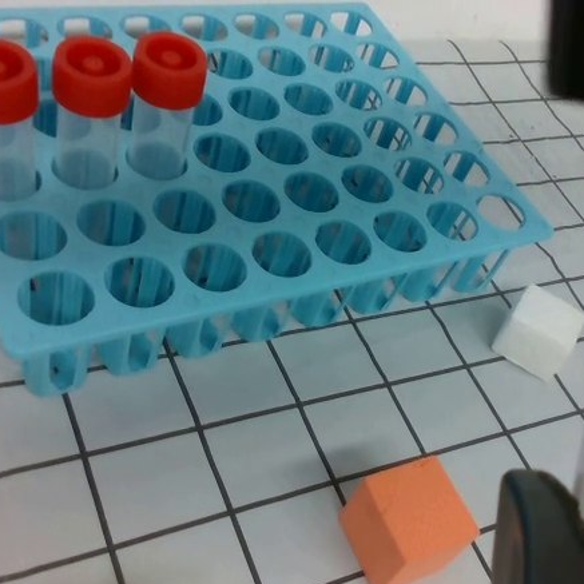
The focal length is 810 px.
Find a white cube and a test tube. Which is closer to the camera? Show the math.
White cube: pixel (537, 334), depth ≈ 42.4 cm
Test tube: pixel (90, 66), depth ≈ 31.2 cm
Compare the depths: 31.2 < 42.4
Answer: test tube
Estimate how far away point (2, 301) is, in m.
0.302
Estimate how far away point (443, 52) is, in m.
0.629
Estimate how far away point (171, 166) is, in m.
0.362
